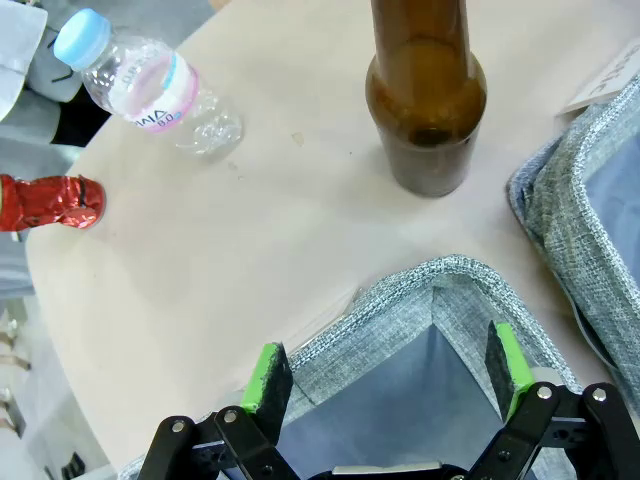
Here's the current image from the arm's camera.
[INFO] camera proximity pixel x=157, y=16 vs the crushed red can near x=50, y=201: The crushed red can near x=50, y=201.
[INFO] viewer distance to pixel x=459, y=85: 131 mm.
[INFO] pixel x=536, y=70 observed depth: 225 mm.
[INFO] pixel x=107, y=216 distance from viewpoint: 326 mm.
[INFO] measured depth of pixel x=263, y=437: 84 mm.
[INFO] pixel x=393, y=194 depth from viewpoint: 249 mm.
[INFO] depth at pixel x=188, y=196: 297 mm.
